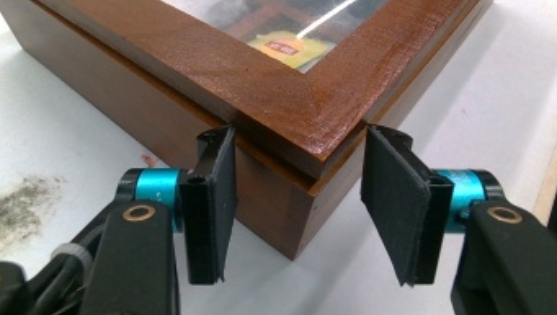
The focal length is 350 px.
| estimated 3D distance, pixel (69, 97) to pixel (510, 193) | 22.1 centimeters. |
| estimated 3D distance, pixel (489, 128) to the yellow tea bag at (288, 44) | 13.1 centimeters. |
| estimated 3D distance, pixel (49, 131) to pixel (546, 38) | 31.9 centimeters. |
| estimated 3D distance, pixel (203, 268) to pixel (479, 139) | 16.7 centimeters. |
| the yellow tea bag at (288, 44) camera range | 12.6 centimeters. |
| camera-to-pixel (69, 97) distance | 17.8 centimeters. |
